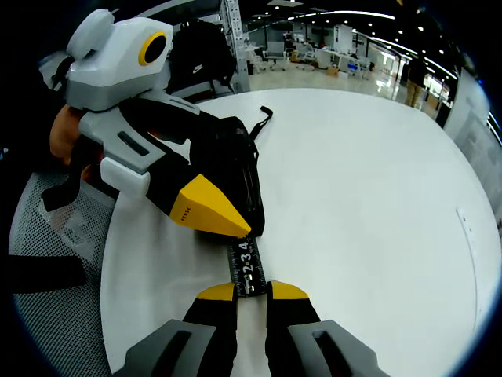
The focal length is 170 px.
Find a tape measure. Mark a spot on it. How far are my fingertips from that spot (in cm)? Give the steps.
Where the fingertips would meet: at (257, 276), depth ≈ 12.5 cm
Tape measure: at (246, 270), depth ≈ 11.0 cm
Forward = object depth − fingertip depth = 11.0 − 12.5 = -1.5 cm
Right of the fingertips ≈ -0.8 cm
Down from the fingertips ≈ -1.3 cm
Distance = √(forward² + right² + down²) = √((-1.5)² + (-0.8)² + (-1.3)²) = 2.1 cm
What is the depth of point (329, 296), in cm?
11.5
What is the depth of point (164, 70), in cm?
66.7
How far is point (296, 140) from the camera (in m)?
0.232
